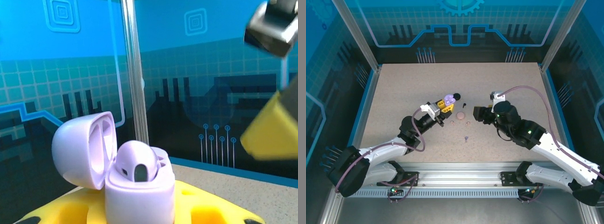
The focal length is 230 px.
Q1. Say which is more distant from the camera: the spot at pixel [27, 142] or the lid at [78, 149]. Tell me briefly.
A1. The spot at pixel [27, 142], by depth.

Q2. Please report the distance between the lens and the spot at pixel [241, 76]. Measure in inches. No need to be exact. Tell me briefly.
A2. It's roughly 27 inches from the lens.

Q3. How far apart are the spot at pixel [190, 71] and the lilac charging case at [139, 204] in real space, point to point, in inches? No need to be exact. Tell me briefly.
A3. I get 29 inches.

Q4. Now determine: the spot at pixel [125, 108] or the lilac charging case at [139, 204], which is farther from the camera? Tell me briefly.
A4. The spot at pixel [125, 108].

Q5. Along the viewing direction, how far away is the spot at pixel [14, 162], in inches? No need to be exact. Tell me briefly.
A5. The spot at pixel [14, 162] sits about 22 inches away.

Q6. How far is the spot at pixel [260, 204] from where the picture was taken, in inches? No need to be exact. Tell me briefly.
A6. It's 21 inches away.

